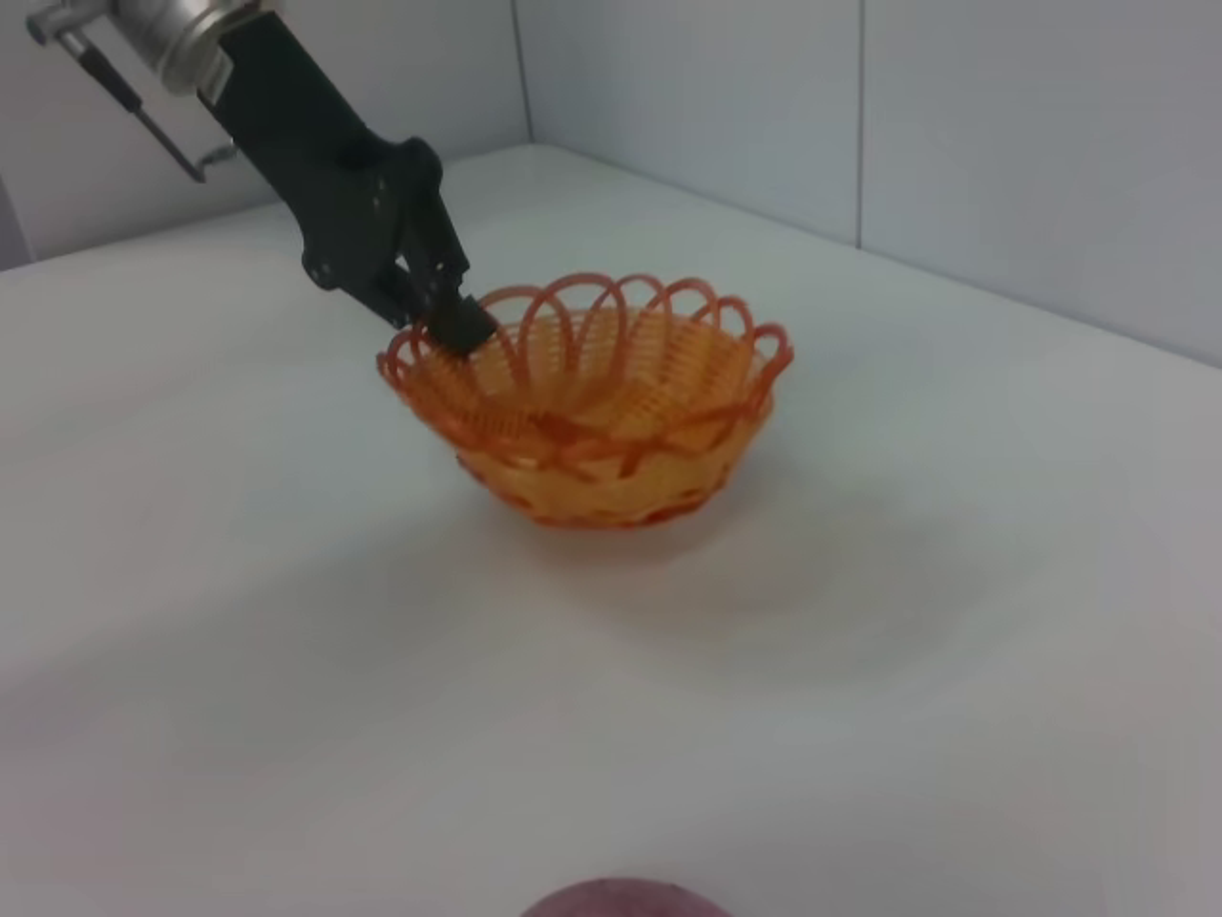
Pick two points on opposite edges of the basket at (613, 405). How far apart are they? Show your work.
Real span ~ 13.8 cm
Opposite edges: (400, 393), (772, 407)
Span in the image = sqrt((772 - 400)**2 + (407 - 393)**2) = 372 px
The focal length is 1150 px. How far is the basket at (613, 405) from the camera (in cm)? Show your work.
Distance from the camera = focal length * real span / span in the image = 1150 * 13.8 / 372 = 42.7 cm
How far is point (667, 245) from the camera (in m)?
0.727
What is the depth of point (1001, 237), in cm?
59.2
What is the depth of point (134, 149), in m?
0.844
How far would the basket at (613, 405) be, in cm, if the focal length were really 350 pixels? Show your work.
Distance from the camera = focal length * real span / span in the image = 350 * 13.8 / 372 = 13.0 cm
